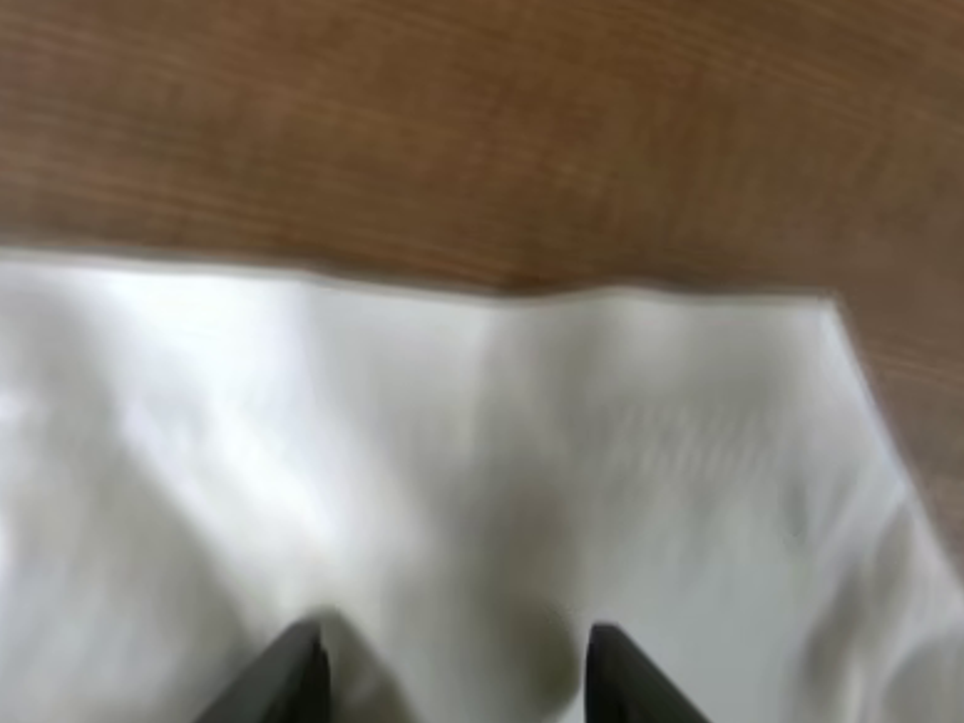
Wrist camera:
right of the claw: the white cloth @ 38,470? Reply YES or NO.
NO
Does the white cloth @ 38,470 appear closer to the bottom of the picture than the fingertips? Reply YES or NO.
NO.
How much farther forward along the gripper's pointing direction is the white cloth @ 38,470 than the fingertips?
About 0.2 inches along the axis.
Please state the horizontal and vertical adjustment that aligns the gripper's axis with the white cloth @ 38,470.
Move 1.8 inches left and 0.9 inches up.
